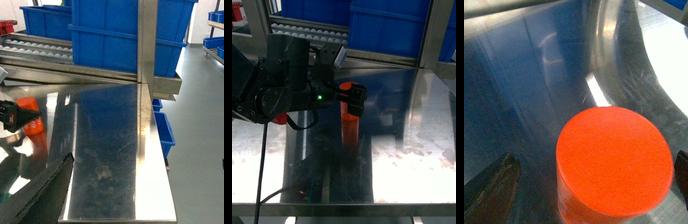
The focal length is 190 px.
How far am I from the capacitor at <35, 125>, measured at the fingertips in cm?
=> 42.8 centimeters.
